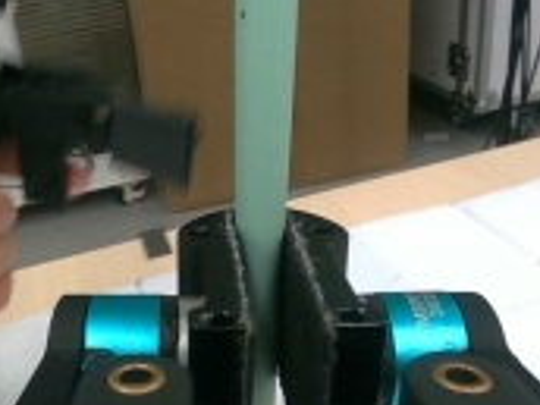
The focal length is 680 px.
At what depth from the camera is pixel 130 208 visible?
1968mm

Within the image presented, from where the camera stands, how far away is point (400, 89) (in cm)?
210.9

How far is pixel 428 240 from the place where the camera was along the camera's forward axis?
0.502 metres

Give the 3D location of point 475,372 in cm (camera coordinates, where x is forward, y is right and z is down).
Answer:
(7.1, 2.0, 1.7)

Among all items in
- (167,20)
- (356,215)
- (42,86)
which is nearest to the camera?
(42,86)

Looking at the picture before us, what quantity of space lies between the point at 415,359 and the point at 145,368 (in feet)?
0.092

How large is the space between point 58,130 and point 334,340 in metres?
0.172

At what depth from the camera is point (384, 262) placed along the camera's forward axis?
0.481 meters

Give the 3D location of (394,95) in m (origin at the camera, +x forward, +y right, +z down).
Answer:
(2.103, 0.358, -0.313)

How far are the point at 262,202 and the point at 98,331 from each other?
0.091ft

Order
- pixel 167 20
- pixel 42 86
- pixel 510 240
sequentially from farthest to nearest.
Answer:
pixel 167 20 > pixel 510 240 > pixel 42 86

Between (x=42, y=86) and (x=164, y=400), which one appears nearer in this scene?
(x=164, y=400)

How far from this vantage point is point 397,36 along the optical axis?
2.018 meters

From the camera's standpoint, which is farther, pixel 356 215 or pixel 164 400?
pixel 356 215

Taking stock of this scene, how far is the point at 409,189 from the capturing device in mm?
603

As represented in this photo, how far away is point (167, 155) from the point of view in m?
0.212

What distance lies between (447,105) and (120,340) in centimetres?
239.8

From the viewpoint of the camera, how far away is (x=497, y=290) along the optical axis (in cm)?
44.2

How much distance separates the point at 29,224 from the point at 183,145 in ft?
6.099

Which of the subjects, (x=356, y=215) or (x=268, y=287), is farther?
(x=356, y=215)

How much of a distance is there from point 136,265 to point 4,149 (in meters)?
0.279

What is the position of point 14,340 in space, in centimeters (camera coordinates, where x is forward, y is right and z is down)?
(42.9, -16.9, 9.1)

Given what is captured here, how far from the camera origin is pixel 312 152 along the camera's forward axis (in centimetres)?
205.0
